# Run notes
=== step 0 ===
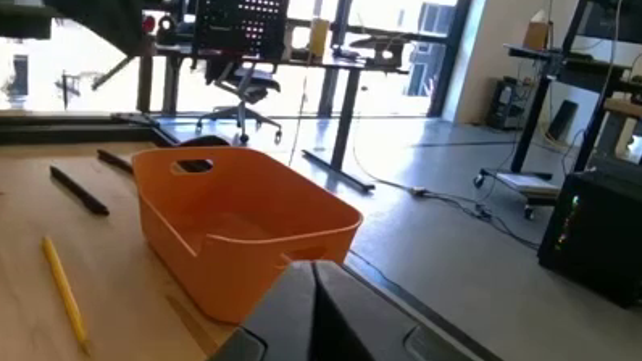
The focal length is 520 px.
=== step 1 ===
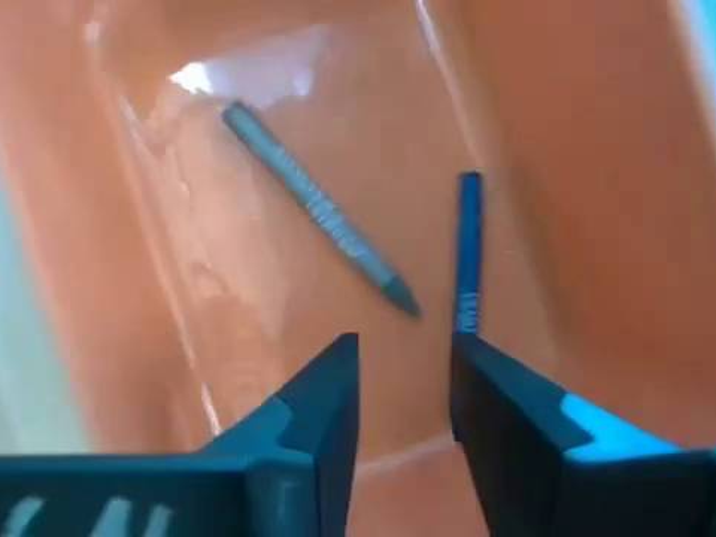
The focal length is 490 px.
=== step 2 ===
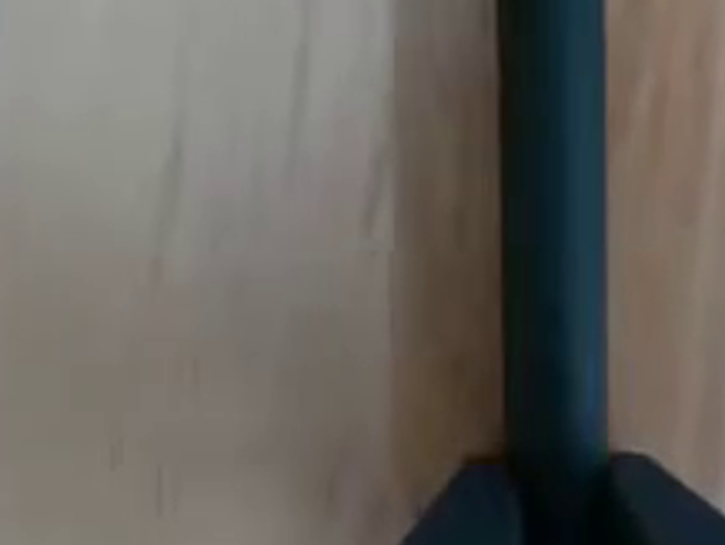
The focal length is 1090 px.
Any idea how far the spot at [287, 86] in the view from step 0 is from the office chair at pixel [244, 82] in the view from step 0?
Approximately 0.5 meters.
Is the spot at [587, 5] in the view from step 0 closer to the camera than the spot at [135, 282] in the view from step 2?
No.
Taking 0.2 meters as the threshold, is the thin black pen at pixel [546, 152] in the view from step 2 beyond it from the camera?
No.
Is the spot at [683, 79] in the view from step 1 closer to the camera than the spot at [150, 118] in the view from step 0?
Yes.
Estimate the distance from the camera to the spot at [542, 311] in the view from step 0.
Approximately 2.4 meters.
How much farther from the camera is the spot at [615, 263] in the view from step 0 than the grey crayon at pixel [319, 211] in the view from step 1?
2.5 meters.
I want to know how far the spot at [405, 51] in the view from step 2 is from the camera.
Approximately 0.1 meters.
